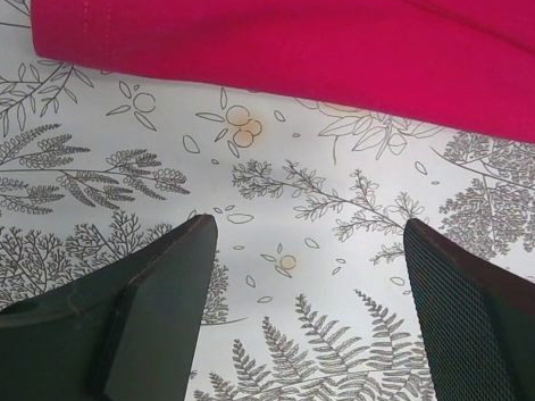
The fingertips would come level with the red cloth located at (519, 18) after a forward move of 0.097 metres.
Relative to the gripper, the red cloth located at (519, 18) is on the right.
